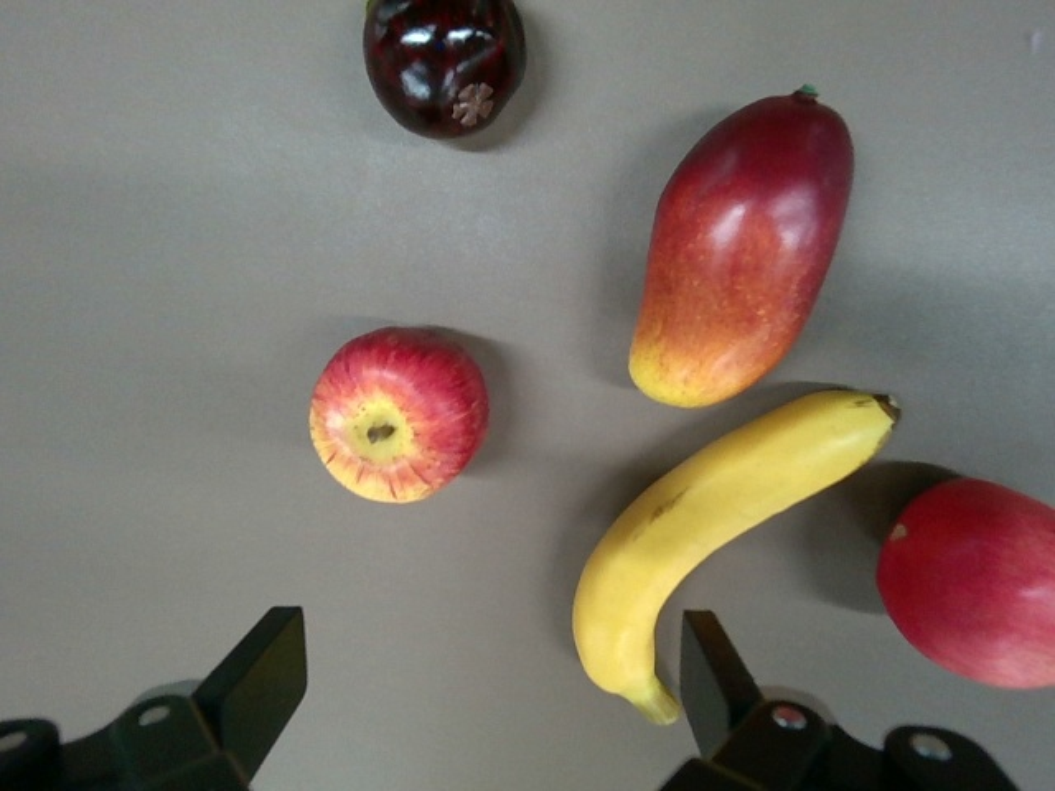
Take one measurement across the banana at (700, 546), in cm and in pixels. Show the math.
Real size ~ 16.9 cm
Opposite edges: (596, 685), (816, 392)
Size in the image = sqrt((816 - 596)**2 + (685 - 392)**2) = 366 px
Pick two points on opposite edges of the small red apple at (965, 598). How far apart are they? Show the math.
Real size ~ 7.7 cm
Opposite edges: (965, 478), (965, 676)
Size in the image = 676 - 478 = 198 px
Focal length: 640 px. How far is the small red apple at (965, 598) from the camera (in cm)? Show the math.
Depth = focal length * real size / size in the image = 640 * 7.7 / 198 = 24.9 cm
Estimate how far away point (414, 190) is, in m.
0.287
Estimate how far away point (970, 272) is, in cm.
26.3
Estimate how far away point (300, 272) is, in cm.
30.4
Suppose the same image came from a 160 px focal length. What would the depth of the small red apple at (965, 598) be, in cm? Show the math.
Depth = focal length * real size / size in the image = 160 * 7.7 / 198 = 6.2 cm
